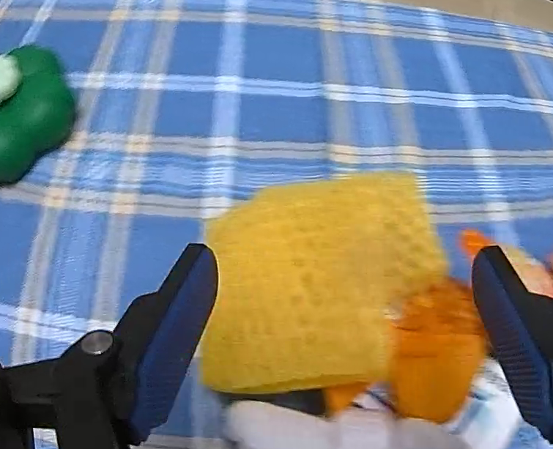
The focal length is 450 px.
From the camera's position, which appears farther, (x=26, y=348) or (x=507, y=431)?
(x=26, y=348)

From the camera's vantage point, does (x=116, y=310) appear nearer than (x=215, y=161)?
Yes

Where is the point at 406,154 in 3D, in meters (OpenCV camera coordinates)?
(0.073, -0.039, 0.244)

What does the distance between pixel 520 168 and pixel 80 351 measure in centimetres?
25.5

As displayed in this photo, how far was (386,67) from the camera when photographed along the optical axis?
279 millimetres

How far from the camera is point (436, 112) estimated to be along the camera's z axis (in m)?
0.262

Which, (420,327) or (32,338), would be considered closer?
(420,327)

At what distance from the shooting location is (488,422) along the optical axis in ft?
0.515

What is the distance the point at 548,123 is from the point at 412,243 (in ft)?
0.613

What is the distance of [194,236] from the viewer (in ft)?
0.702

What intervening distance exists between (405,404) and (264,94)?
0.617 ft

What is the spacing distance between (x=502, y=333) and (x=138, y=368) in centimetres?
7.4

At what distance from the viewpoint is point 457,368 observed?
5.64 inches

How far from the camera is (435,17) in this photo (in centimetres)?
31.2

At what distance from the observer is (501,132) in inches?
10.11

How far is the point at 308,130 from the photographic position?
0.249 m

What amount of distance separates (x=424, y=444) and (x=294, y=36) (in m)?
0.258

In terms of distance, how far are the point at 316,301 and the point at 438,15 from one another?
0.275 metres

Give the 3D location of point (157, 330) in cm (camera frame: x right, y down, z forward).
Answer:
(-2.4, 2.2, 8.6)

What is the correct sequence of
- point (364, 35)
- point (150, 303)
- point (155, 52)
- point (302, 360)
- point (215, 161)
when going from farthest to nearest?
point (364, 35), point (155, 52), point (215, 161), point (302, 360), point (150, 303)

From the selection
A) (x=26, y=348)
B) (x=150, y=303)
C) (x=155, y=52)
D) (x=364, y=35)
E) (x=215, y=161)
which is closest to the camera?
(x=150, y=303)

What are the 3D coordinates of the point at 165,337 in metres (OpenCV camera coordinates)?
(-0.023, 0.023, 0.088)

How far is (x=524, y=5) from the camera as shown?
1.312 meters
